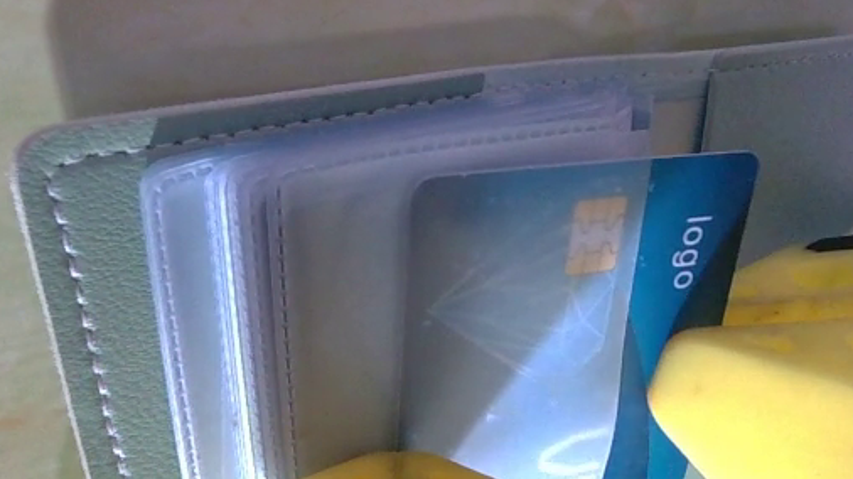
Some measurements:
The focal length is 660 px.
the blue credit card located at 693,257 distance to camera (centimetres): 10
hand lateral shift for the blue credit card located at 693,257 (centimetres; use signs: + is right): 4
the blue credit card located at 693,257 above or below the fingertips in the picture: above
